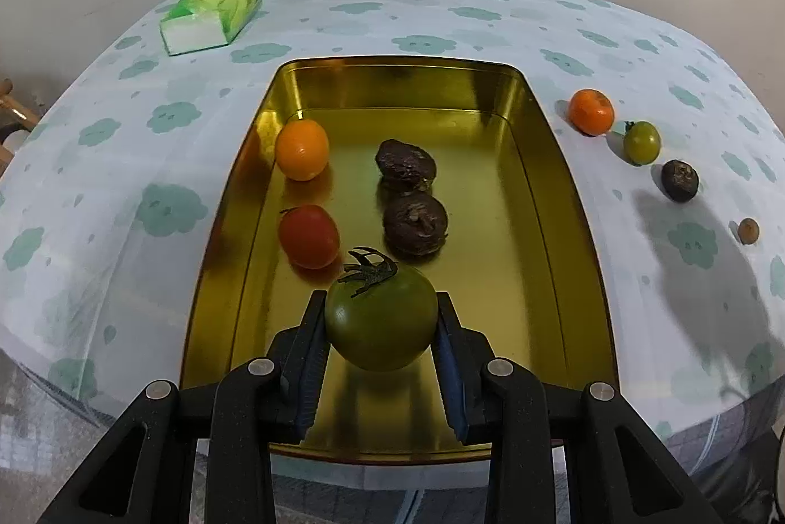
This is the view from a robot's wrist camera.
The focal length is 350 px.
Pushing the green tissue pack from its right side in the image, would it travel toward the edge or the middle of the photo?
A) the middle
B) the edge
=> B
Trimming the image from the top edge downward, which of the small green tomato seen at (641, 142) or the green tissue pack stays visible longer?
A) the green tissue pack
B) the small green tomato
=> B
Would pulling the green tissue pack toward the small green tomato seen at (641, 142) mean dragging it to the left in the image?
A) no
B) yes
=> A
If someone wrongly assumed the green tissue pack and the red tomato seen at (309, 235) were equally far from the camera, would they underestimate or overestimate how big the red tomato seen at (309, 235) is compared with the green tissue pack?
A) overestimate
B) underestimate
=> A
Relative to the green tissue pack, does the red tomato seen at (309, 235) belong to the background or the foreground of the shot?
A) the foreground
B) the background
=> A
From the middle of the image, which direction, left or right, should a sideways sweep go so that it meets the small green tomato seen at (641, 142) on its way to the border?
A) right
B) left
=> A
